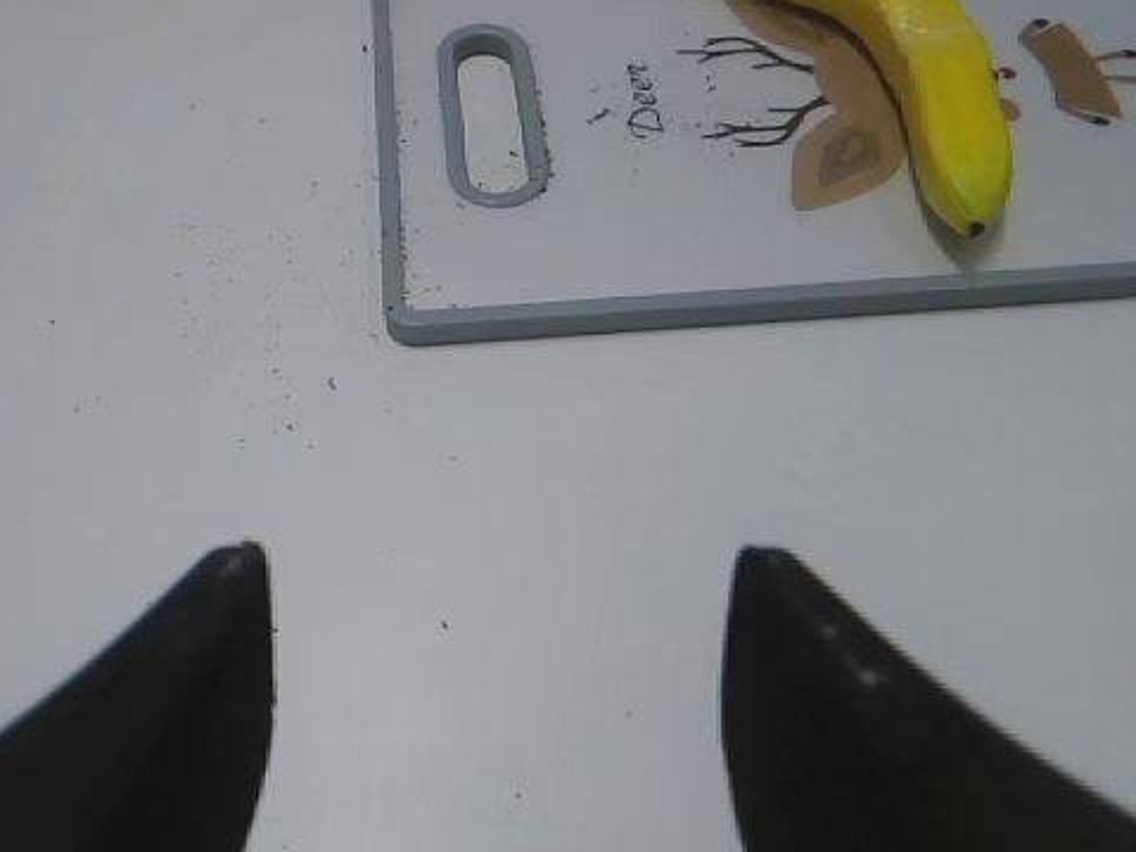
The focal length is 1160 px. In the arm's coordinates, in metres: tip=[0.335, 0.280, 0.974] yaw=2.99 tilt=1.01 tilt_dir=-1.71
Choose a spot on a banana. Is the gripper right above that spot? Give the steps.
Banana: at (916, 32)
Going straight down, the gripper lands: below the picture
Gap right in the picture ≈ 0.162 m
Gap up in the picture ≈ 0.323 m
Picture right, in the arm's axes = (cos(yaw), sin(yaw)) = (cos(2.99), sin(2.99)) = (-0.989, 0.151)
Picture up, in the arm's axes = (-sin(yaw), cos(yaw)) = (-0.151, -0.989)
Move = gap right · picture right + gap up · picture up = 0.162 · (-0.989, 0.151) + 0.323 · (-0.151, -0.989) = (-0.209, -0.295) m
Target = tip + move = (0.335, 0.280) + (-0.209, -0.295) = (0.126, -0.015) m
Distance to move = √((-0.209)² + (-0.295)²) = 0.362 m
Lined up (within 0.02 m)? 0.362 ≥ 0.02, so no
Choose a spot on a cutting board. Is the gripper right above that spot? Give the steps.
Cutting board: at (691, 162)
Going straight down, the gripper lands: below the picture
Gap right in the picture ≈ 0.077 m
Gap up in the picture ≈ 0.292 m
Picture right, in the arm's axes = (cos(yaw), sin(yaw)) = (cos(2.99), sin(2.99)) = (-0.989, 0.151)
Picture up, in the arm's axes = (-sin(yaw), cos(yaw)) = (-0.151, -0.989)
Move = gap right · picture right + gap up · picture up = 0.077 · (-0.989, 0.151) + 0.292 · (-0.151, -0.989) = (-0.120, -0.277) m
Target = tip + move = (0.335, 0.280) + (-0.120, -0.277) = (0.215, 0.003) m
Distance to move = √((-0.120)² + (-0.277)²) = 0.302 m
Lined up (within 0.02 m)? 0.302 ≥ 0.02, so no
